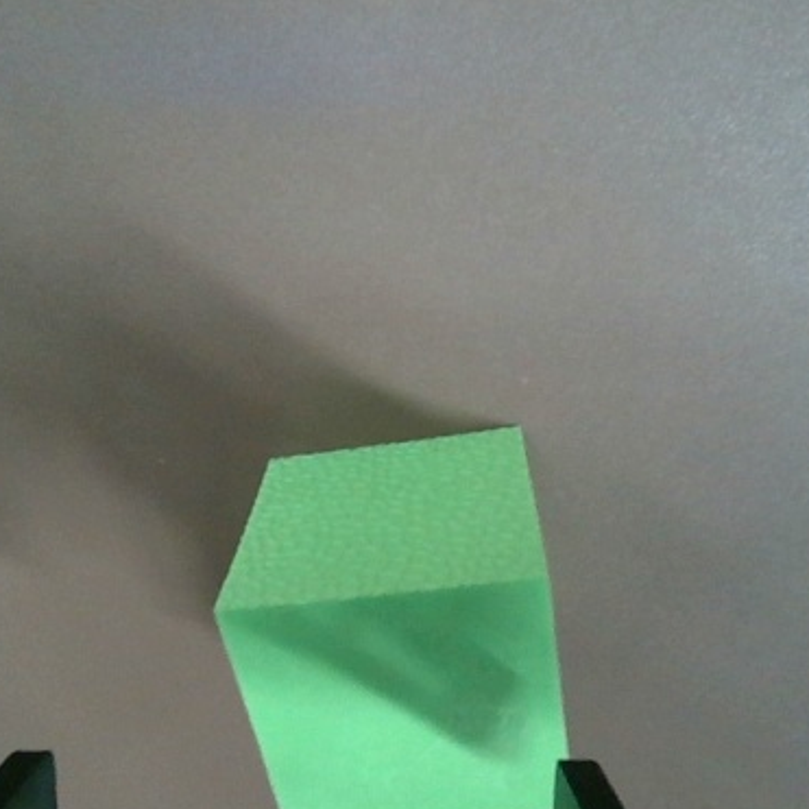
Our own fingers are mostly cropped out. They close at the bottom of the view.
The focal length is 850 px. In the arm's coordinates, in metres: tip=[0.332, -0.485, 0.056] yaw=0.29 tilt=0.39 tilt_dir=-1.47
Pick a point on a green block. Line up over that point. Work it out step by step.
Green block: pixel (384, 602)
Spot straight below the gripper: (307, 799)
Gap right in the picture ≈ 0.016 m
Gap up in the picture ≈ 0.050 m
Picture right, in the arm's axes = (cos(yaw), sin(yaw)) = (cos(0.29), sin(0.29)) = (0.958, 0.286)
Picture up, in the arm's axes = (-sin(yaw), cos(yaw)) = (-0.286, 0.958)
Move = gap right · picture right + gap up · picture up = 0.016 · (0.958, 0.286) + 0.050 · (-0.286, 0.958) = (0.001, 0.052) m
New position = tip + move = (0.332, -0.485) + (0.001, 0.052) = (0.333, -0.433) m
Distance to move = √(0.001² + 0.052²) = 0.052 m
Lined up before the move (within 0.02 m)? 0.052 ≥ 0.02, so no
